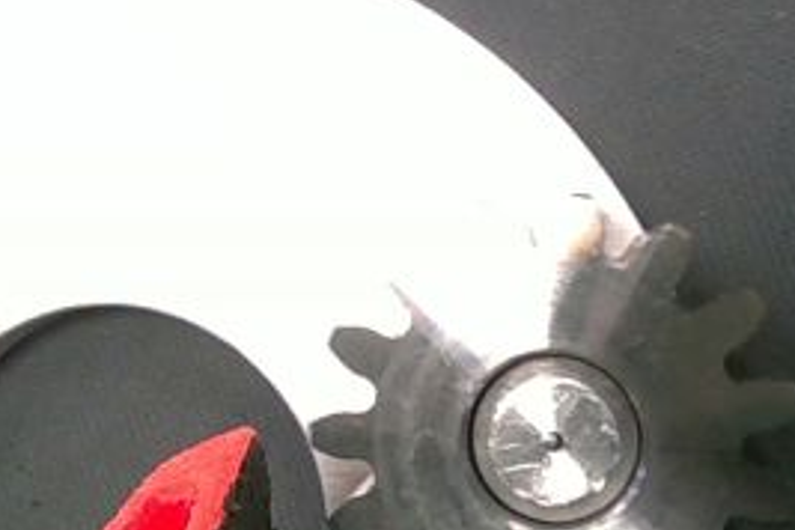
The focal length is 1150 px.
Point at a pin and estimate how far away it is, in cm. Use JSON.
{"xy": [558, 445], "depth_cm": 9.3}
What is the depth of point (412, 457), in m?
0.096
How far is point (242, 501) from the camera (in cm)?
9.3
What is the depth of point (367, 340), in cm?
9.8
